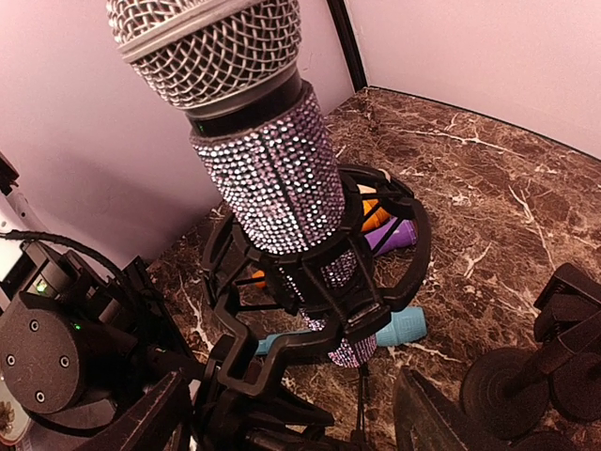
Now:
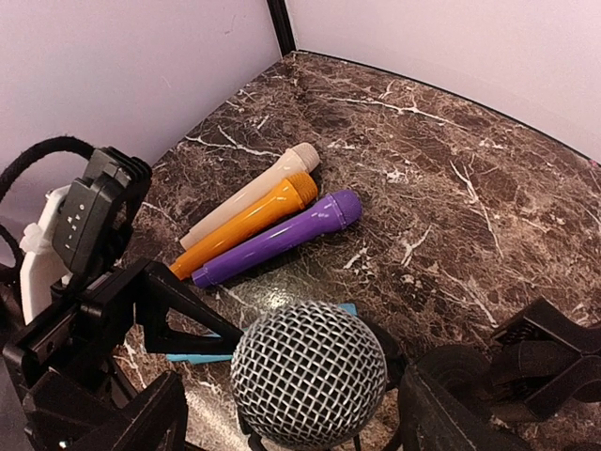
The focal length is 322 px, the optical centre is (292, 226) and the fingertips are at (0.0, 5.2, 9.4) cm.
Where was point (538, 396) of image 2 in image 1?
[569, 333]
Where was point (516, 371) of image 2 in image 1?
[551, 321]
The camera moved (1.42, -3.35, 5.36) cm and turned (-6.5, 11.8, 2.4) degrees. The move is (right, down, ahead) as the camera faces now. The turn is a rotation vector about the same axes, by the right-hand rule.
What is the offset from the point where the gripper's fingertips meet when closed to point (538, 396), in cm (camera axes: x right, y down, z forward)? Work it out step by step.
In image 1: (569, 333)
Lens distortion: too large to triangulate
Depth by eye ≈ 8.9 cm
Right of the camera ≈ 9.7 cm
Down from the camera ≈ 6.7 cm
From the fingertips = (right, down, depth) - fingertips = (9.7, 6.7, 8.9) - (0.0, 5.2, 9.4) = (9.7, 1.5, -0.5) cm
Between the fingers? no
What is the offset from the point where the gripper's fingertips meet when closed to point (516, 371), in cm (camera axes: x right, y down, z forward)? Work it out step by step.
In image 1: (551, 321)
Lens distortion: too large to triangulate
Depth by eye ≈ 10.1 cm
Right of the camera ≈ 9.3 cm
Down from the camera ≈ 6.0 cm
From the fingertips = (right, down, depth) - fingertips = (9.3, 6.0, 10.1) - (0.0, 5.2, 9.4) = (9.3, 0.8, 0.7) cm
Between the fingers? no
